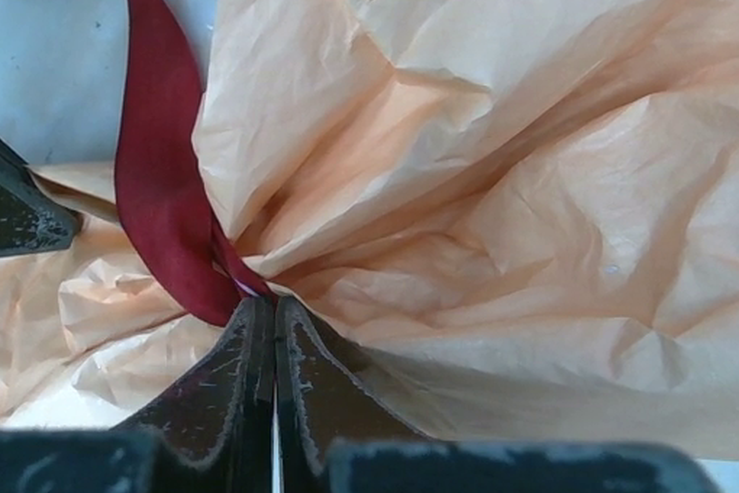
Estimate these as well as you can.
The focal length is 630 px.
To tow the paper seen at <577, 268> toward the nearer side edge of the picture, do you pull it right? Return JSON. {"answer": "yes"}
Compared with panning right, does panning the camera left carry more or less chance of the paper seen at <577, 268> blocking the middle of the view? Return JSON. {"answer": "less"}
